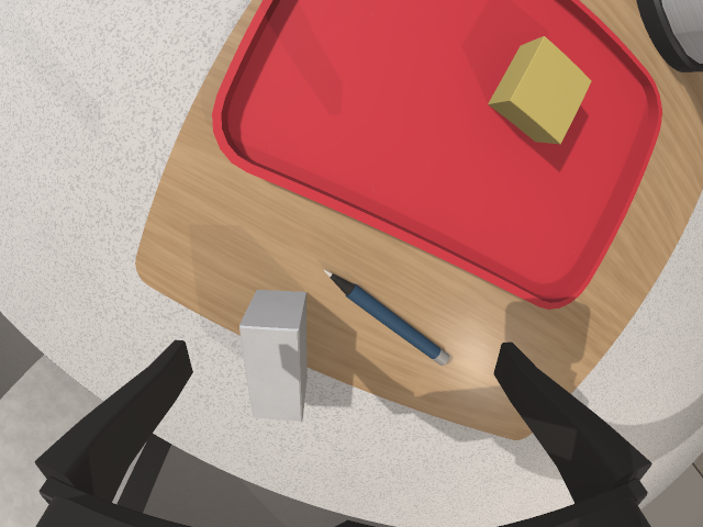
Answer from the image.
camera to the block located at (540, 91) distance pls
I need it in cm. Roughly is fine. 12 cm.
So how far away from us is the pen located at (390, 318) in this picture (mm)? 185 mm.
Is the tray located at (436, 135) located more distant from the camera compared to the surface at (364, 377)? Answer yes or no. No.
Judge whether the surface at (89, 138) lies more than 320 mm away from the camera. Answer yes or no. No.
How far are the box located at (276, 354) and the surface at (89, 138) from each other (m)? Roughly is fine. 0.17 m.
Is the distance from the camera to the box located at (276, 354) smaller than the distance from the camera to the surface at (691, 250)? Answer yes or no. Yes.
